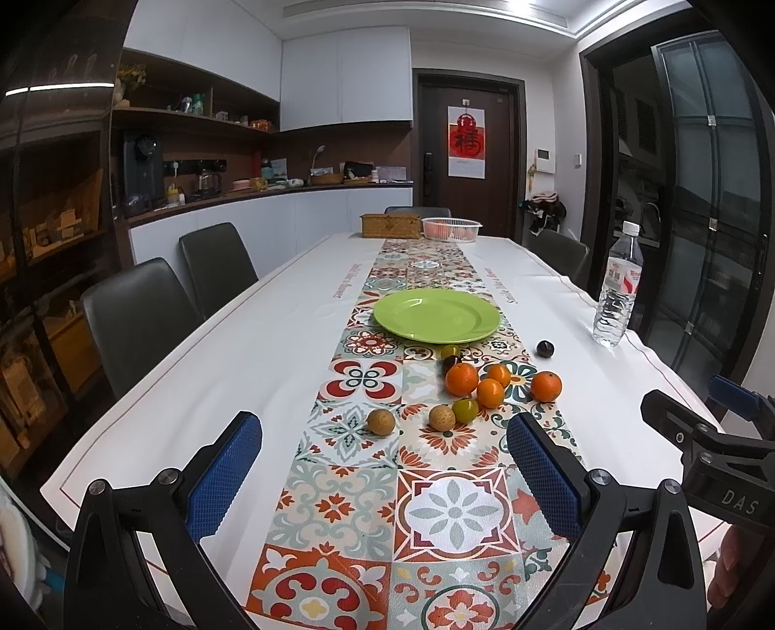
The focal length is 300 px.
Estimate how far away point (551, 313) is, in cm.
54.6
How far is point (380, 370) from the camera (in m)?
0.389
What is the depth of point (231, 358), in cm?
41.3
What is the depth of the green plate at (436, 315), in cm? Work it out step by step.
True size ≈ 21.5 cm
Edges: (374, 316), (499, 316)
Apparent size = 499 − 374 = 125 px
Distance from the camera = focal length × true size / apparent size = 300 × 21.5 / 125 = 51.6 cm
